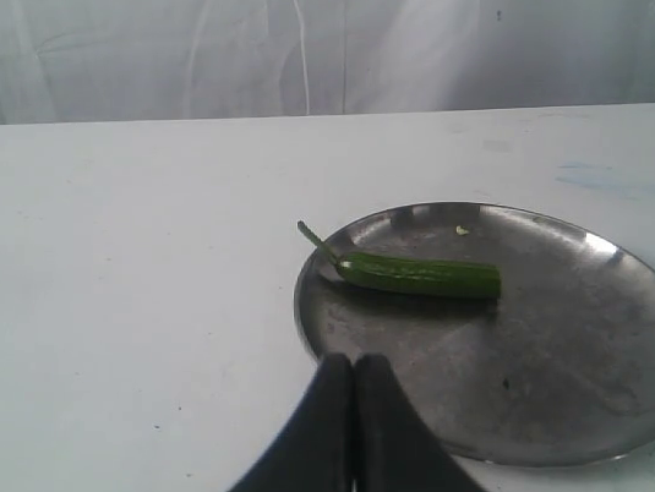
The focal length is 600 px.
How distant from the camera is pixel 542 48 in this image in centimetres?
63.3

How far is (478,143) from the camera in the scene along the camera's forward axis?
0.594 meters

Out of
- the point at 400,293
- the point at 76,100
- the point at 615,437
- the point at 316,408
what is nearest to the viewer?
the point at 316,408

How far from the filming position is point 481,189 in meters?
0.510

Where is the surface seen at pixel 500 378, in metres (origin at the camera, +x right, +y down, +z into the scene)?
(0.091, 0.070, 0.316)

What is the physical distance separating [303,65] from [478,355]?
40.1cm

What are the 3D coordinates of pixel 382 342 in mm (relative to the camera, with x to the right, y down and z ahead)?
(31, 54, 337)

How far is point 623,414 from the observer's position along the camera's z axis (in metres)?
0.296

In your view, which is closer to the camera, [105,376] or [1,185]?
[105,376]

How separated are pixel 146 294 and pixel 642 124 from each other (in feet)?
1.782

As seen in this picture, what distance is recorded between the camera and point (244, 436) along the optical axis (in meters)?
0.289

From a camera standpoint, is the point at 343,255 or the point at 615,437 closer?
the point at 615,437

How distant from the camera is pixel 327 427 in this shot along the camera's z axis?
88 millimetres

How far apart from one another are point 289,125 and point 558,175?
10.83 inches

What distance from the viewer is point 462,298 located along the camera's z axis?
0.372 metres

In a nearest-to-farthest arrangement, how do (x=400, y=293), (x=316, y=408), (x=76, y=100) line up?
(x=316, y=408) → (x=400, y=293) → (x=76, y=100)

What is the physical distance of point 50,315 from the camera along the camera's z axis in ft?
1.201

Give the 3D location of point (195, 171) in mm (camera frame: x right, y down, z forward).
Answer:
(-116, -65, 534)

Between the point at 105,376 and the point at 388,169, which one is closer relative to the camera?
the point at 105,376

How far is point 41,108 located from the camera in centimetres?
64.7

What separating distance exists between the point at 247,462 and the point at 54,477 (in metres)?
0.083

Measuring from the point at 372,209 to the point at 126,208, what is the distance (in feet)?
0.632

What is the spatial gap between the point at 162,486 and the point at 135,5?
477mm
